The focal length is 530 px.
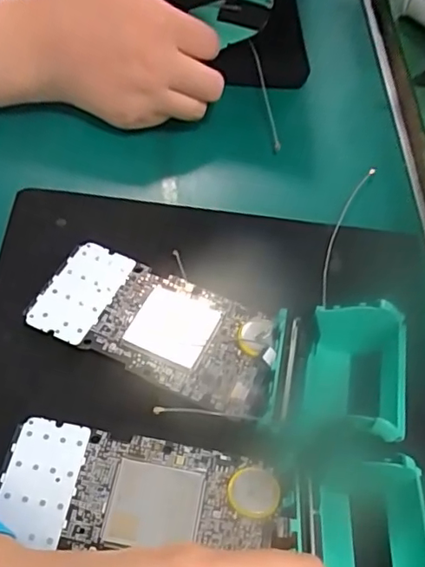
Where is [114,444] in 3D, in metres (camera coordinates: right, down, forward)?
(-0.047, 0.077, 0.243)

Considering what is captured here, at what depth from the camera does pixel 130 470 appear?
0.763ft

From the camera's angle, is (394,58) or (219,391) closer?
(219,391)

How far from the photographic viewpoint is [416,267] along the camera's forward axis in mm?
348

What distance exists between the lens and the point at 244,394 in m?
0.260

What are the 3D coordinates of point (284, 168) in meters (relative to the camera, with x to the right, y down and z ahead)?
(0.048, -0.074, 0.405)

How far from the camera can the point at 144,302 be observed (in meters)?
0.292

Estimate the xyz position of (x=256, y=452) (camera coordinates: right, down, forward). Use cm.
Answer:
(2.1, 8.1, 24.4)

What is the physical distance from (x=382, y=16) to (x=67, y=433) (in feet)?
1.400

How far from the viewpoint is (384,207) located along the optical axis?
14.92 inches

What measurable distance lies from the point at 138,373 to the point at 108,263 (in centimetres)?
7.6

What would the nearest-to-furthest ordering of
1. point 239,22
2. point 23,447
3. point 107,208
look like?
point 23,447 < point 107,208 < point 239,22

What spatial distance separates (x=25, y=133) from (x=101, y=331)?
17.5 cm

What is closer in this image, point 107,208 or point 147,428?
point 147,428

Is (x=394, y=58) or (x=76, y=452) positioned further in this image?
(x=394, y=58)

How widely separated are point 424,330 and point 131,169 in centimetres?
21.9

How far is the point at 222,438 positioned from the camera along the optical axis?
0.247 metres

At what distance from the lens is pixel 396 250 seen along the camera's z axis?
1.167ft

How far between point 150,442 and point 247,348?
0.070 meters

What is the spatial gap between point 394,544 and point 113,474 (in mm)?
128

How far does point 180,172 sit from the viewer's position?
15.71 inches

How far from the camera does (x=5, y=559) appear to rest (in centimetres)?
16.1

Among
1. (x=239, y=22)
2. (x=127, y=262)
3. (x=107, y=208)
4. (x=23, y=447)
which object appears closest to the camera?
(x=23, y=447)
